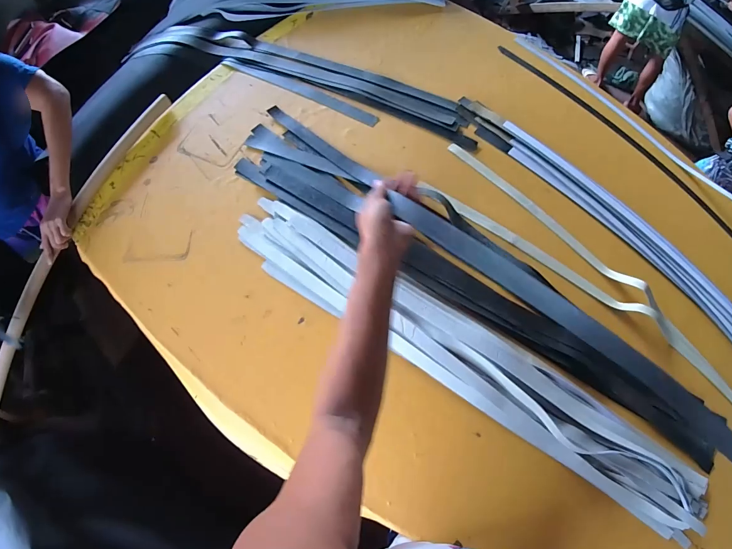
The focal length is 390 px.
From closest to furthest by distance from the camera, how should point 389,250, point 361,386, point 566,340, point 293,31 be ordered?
point 361,386
point 389,250
point 566,340
point 293,31

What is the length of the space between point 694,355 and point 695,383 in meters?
0.07

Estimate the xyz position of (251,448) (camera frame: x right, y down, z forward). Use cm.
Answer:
(-21.5, 29.9, 61.8)

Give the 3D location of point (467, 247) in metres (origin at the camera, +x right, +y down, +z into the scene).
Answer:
(0.129, -0.035, 0.484)

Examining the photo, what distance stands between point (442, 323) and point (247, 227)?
40.3 centimetres

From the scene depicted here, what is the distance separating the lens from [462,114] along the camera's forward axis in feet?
2.62

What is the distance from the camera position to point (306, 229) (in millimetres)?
700

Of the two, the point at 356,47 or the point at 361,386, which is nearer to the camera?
the point at 361,386

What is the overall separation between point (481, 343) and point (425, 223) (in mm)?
237

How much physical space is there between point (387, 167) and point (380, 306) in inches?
15.02

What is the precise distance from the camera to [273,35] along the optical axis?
879mm

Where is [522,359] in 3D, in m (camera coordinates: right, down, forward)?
(0.263, 0.143, 0.608)

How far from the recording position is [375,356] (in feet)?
1.48

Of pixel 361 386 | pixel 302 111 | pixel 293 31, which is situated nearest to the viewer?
pixel 361 386

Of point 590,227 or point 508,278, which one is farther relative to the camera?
point 590,227

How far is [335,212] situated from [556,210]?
0.45m

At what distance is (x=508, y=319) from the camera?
2.118 feet

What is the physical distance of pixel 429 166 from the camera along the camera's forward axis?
763mm

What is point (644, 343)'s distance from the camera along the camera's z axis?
2.026ft

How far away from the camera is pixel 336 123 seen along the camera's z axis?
791mm

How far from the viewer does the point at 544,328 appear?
63.5 centimetres

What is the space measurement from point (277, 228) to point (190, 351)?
0.27 meters

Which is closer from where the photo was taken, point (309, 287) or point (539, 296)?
point (539, 296)
